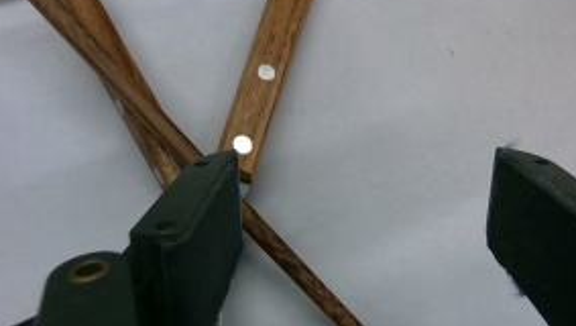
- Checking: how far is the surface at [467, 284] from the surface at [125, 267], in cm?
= 11.9
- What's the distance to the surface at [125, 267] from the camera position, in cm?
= 6.7
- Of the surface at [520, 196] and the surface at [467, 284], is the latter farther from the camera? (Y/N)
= Y
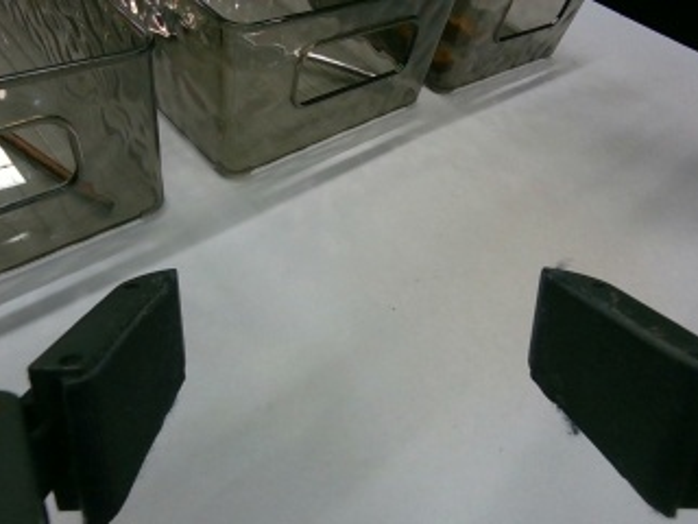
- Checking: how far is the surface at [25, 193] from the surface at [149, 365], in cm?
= 16.5
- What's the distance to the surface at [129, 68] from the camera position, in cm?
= 15.1
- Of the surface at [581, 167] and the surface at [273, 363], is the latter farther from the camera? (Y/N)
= N
